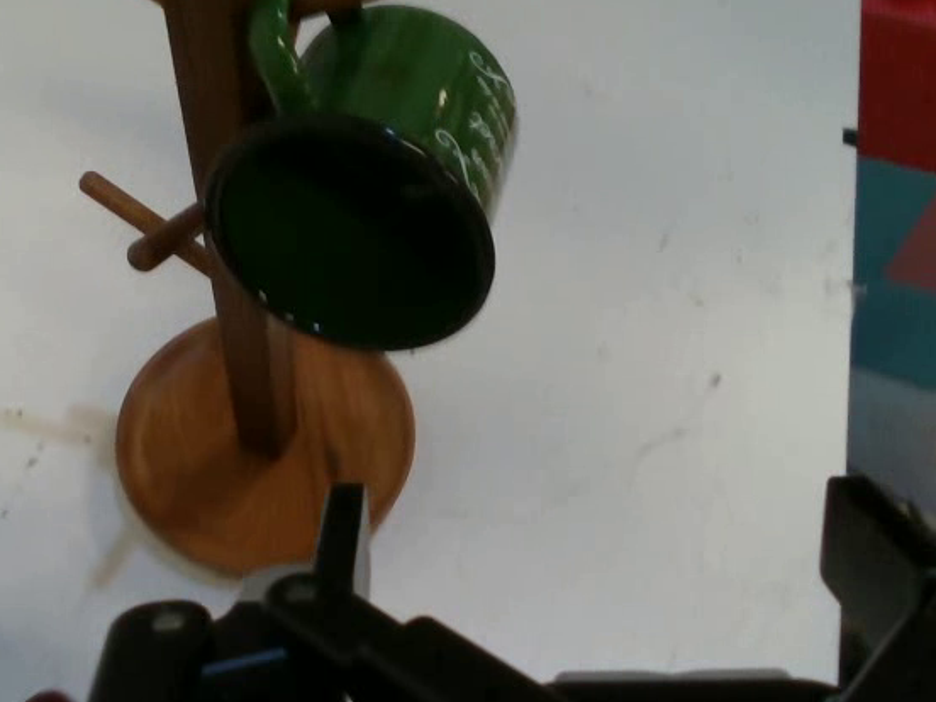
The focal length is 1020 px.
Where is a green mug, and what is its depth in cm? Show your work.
Pixel: (350, 207)
Edges: (322, 335), (407, 7)
Apparent size = sqrt((407 - 322)^2 + (335 - 7)^2) = 339 px
True size: about 10.6 cm
Distance from the camera = focal length * true size / apparent size = 1020 * 10.6 / 339 = 31.9 cm
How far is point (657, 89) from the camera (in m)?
0.68
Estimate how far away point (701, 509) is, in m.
0.51
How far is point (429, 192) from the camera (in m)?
0.29
